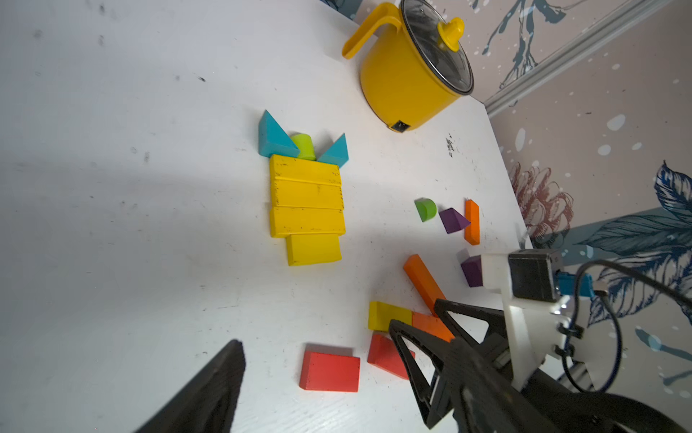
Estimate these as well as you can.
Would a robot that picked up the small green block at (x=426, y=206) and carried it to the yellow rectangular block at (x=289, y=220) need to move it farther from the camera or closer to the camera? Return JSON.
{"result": "closer"}
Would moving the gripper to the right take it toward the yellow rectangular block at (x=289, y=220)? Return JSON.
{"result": false}
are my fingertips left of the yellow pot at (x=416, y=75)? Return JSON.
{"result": true}
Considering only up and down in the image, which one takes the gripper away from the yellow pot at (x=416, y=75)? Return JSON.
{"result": "down"}
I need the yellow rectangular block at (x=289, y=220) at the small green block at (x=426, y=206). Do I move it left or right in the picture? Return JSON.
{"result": "right"}
